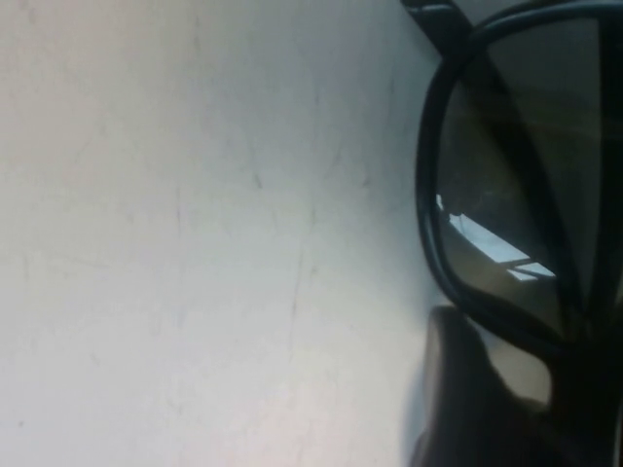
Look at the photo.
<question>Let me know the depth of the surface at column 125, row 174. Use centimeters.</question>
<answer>13.4</answer>
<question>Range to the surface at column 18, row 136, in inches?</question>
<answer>5.2</answer>
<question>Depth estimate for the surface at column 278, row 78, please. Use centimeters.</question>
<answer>12.7</answer>
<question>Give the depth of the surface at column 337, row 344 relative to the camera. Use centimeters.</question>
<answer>14.5</answer>
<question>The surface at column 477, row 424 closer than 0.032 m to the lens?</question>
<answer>no</answer>
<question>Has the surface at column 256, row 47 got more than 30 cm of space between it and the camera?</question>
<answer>no</answer>
